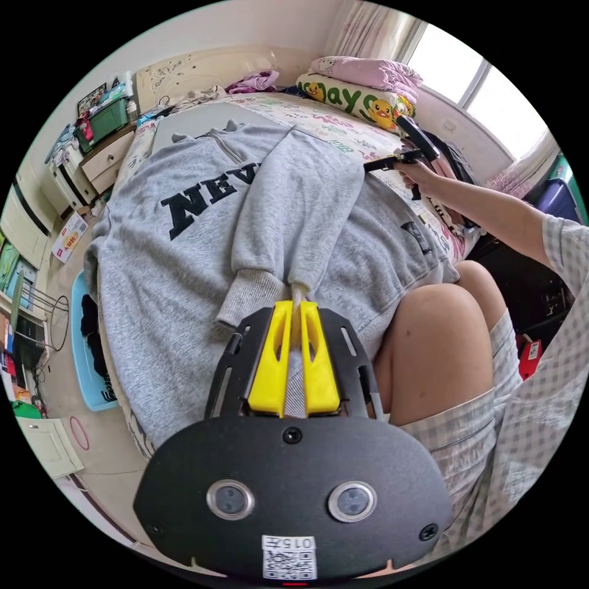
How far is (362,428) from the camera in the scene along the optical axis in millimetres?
46

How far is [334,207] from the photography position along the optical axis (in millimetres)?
255

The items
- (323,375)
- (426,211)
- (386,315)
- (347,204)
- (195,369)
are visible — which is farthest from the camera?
(426,211)

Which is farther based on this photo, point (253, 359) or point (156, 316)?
point (156, 316)

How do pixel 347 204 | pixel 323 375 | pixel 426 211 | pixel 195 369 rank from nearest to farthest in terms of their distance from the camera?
pixel 323 375 → pixel 195 369 → pixel 347 204 → pixel 426 211

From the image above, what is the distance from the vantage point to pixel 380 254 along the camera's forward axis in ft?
0.79

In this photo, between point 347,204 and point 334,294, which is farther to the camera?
point 347,204

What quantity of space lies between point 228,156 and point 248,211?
0.24 metres

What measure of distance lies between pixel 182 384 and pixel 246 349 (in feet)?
0.48

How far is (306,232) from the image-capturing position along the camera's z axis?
0.23 m

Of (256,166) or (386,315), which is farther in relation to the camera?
(256,166)

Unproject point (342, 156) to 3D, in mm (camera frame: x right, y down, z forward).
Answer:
(120, -390, 359)

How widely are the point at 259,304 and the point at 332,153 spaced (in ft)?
1.51

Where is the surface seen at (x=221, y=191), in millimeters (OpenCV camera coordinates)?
(-138, -198, 258)

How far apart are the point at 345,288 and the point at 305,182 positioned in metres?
0.22

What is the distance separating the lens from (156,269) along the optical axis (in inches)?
7.70

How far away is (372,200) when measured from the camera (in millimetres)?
309

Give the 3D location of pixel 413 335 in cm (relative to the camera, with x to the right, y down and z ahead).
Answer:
(13.9, 4.2, 17.8)

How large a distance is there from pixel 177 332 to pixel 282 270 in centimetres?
14.9

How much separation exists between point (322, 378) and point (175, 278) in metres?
0.22

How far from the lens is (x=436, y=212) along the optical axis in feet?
1.36

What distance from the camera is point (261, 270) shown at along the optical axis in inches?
7.38

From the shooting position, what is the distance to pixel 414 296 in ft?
0.69
